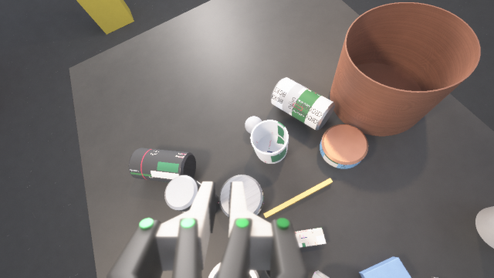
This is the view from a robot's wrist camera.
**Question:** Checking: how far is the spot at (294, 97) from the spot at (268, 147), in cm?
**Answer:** 11.7

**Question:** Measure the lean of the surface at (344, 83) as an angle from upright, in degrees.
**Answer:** 0

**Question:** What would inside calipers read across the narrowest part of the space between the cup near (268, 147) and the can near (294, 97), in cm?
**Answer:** 4.4

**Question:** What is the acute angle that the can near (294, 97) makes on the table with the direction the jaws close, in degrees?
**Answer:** 40

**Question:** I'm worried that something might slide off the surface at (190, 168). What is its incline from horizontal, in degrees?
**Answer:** 90

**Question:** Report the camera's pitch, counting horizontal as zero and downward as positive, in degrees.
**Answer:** 64

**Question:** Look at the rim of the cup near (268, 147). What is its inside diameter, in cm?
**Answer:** 6.7

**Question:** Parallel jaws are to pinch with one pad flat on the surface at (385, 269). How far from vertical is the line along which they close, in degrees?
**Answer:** 1

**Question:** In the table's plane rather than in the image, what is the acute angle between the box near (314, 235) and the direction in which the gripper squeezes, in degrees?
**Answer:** 8

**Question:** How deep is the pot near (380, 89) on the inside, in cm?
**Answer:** 14.9

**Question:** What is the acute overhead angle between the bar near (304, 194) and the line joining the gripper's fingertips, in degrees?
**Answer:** 26

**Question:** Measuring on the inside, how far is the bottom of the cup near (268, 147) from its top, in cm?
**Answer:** 5.8

